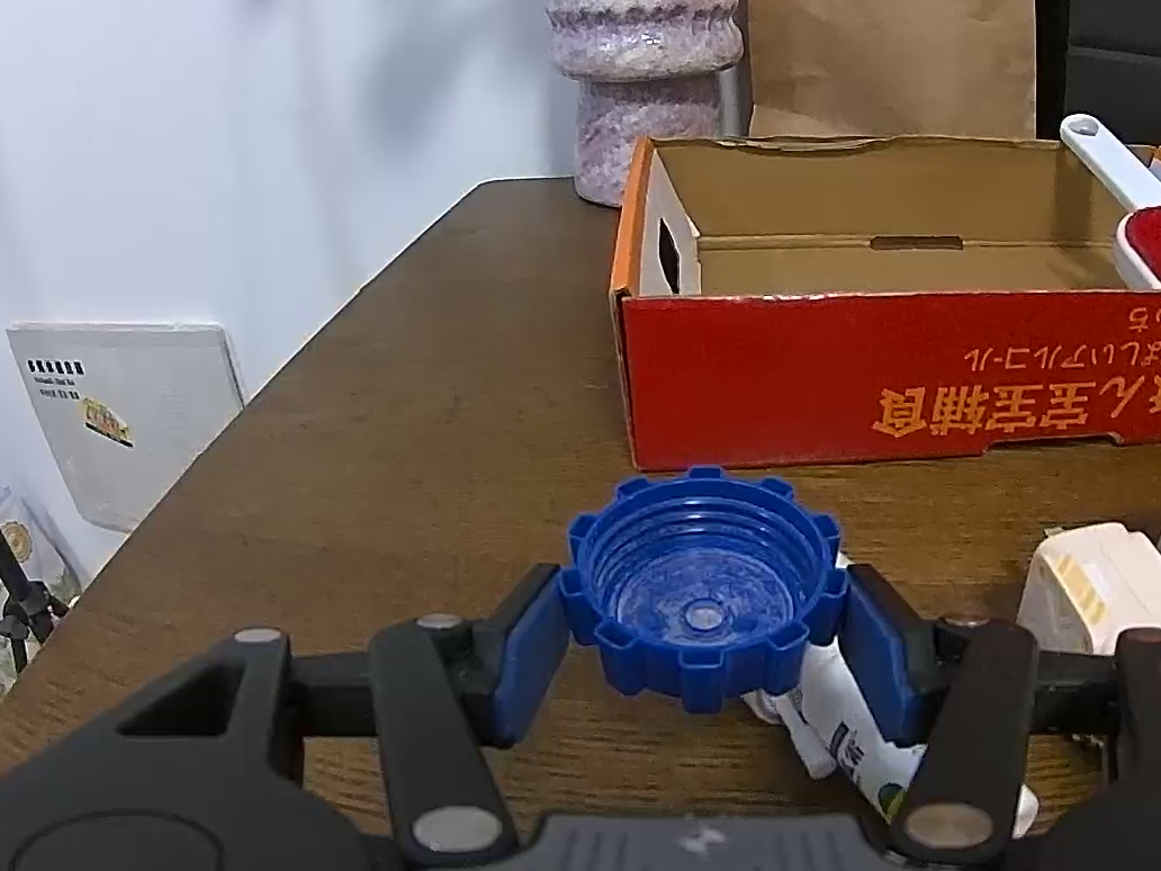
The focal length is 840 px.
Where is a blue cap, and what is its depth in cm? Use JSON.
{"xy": [701, 583], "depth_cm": 15.3}
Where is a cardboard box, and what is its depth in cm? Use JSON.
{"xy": [808, 299], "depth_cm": 26.8}
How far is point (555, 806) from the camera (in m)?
0.184
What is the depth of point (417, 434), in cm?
33.2
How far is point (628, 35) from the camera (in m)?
0.499
